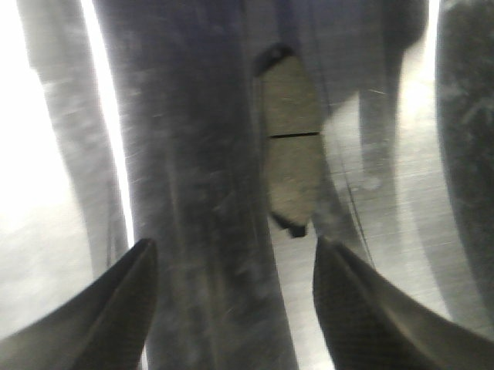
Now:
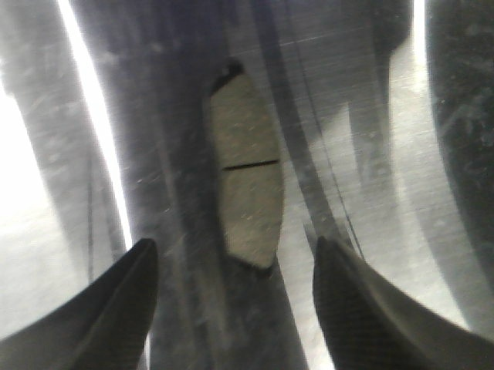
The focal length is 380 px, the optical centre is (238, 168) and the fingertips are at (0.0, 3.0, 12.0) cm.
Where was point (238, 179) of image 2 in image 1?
[284, 147]
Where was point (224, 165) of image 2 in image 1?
[272, 133]
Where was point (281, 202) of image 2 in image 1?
[320, 169]
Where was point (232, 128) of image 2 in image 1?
[281, 101]
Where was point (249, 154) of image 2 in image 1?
[295, 125]
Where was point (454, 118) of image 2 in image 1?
[476, 108]
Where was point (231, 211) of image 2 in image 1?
[275, 174]
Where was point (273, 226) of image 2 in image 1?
[312, 189]
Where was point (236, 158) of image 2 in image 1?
[283, 128]
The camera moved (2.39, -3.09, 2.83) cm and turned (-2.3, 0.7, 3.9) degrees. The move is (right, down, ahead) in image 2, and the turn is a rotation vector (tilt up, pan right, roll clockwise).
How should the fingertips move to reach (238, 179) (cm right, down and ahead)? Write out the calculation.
Same point in image 1: (284, 147)
Lens distortion: small
With the camera's turn undone = (284, 147) rotated by (2.3, -0.7, -3.9) degrees = (277, 129)
Parallax in y = 129 − 179 = -50 px
Pixels from centre = 129 − 168 = -39 px
Depth = (focal length × move down − pixels from centre × move ahead) / parallax = (380 × (-3.09) − (-39) × 2.83) / (-50) = (-1174.2 − (-110.37)) / (-50) = -1063.83 / (-50) = 21.3 cm
Right of the camera = (x − centre x) × depth / focal length = (238 − 238) × 21.3 / 380 = 0.0 cm
Down from the camera = (y − centre y) × depth / focal length = (179 − 168) × 21.3 / 380 = 0.6 cm
Offset = (right, down, depth) − fingertips = (0.0, 0.6, 21.3) − (0.0, 3.0, 12.0) = (0.0, -2.4, 9.3) cm
Between the fingers? no
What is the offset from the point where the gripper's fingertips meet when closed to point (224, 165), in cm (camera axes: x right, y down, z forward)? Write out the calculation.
Same point in image 1: (272, 133)
Lens distortion: small
With the camera's turn undone = (272, 133) rotated by (2.3, -0.7, -3.9) degrees = (264, 116)
Parallax in y = 116 − 165 = -49 px
Pixels from centre = 116 − 168 = -52 px
Depth = (focal length × move down − pixels from centre × move ahead) / parallax = (380 × (-3.09) − (-52) × 2.83) / (-49) = (-1174.2 − (-147.16)) / (-49) = -1027.04 / (-49) = 21.0 cm
Right of the camera = (x − centre x) × depth / focal length = (224 − 238) × 21.0 / 380 = -0.8 cm
Down from the camera = (y − centre y) × depth / focal length = (165 − 168) × 21.0 / 380 = -0.2 cm
Offset = (right, down, depth) − fingertips = (-0.8, -0.2, 21.0) − (0.0, 3.0, 12.0) = (-0.8, -3.2, 9.0) cm
Between the fingers? no
